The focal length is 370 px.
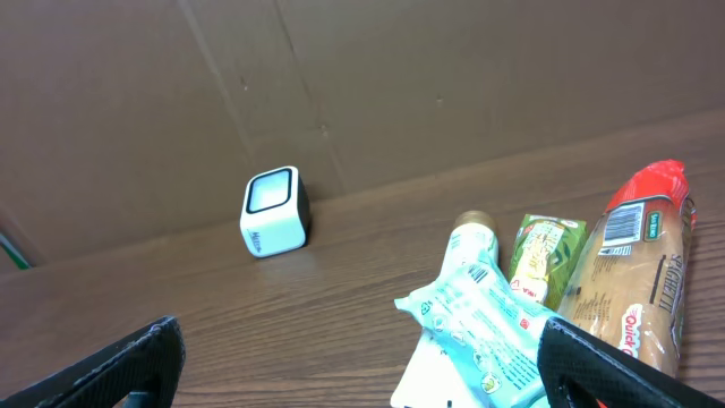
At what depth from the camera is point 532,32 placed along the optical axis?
1.657 ft

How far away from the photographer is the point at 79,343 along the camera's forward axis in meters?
0.489

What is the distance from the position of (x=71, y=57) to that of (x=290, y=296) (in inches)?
22.45

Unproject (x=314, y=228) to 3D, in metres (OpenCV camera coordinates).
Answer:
(-0.070, 0.041, 0.576)

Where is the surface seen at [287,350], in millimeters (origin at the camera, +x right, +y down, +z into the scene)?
(-70, 144, 357)

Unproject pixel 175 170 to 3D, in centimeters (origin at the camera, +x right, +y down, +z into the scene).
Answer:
(-34.9, -6.0, 69.4)

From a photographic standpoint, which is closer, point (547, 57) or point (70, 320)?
point (547, 57)

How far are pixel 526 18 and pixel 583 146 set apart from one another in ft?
0.659

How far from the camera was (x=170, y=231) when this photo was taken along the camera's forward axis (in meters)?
0.765

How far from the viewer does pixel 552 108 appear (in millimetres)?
548

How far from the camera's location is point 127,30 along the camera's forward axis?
0.581 m

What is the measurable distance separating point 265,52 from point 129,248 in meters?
0.504

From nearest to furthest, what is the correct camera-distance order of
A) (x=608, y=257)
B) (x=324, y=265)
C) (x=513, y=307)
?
(x=513, y=307) → (x=608, y=257) → (x=324, y=265)

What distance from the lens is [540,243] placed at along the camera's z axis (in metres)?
0.294

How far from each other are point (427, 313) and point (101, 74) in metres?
0.679

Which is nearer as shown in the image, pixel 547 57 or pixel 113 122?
pixel 547 57

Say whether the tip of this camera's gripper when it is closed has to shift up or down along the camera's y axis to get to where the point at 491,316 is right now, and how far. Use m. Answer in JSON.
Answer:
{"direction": "down", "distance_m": 0.040}

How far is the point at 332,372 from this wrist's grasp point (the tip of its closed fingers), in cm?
25.1

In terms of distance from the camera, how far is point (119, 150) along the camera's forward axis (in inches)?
27.19

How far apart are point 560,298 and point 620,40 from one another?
423 millimetres

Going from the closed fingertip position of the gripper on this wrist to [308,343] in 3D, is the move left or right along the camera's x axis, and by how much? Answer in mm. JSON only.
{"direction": "left", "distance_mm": 49}

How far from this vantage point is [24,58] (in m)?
0.630

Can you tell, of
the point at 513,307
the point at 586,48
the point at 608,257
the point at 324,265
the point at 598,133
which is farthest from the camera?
the point at 598,133

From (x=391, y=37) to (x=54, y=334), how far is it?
0.657 metres

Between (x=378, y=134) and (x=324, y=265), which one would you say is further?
(x=378, y=134)

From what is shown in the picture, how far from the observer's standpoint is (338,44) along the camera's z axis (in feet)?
1.798

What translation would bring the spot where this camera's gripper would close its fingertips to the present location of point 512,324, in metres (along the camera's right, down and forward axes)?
(0.096, 0.041, 0.133)
